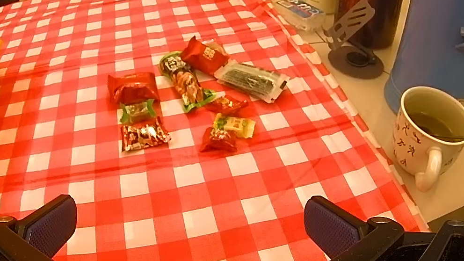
<question>Sliding the small red-wrapped candy at (138, 87) straight sideways out of the frame, which way is the shorter trip, right or left?</question>
<answer>left</answer>
<question>Would nudging the camera rightward bring the small red-wrapped candy at (138, 87) closer to the middle of the view?</question>
<answer>no</answer>
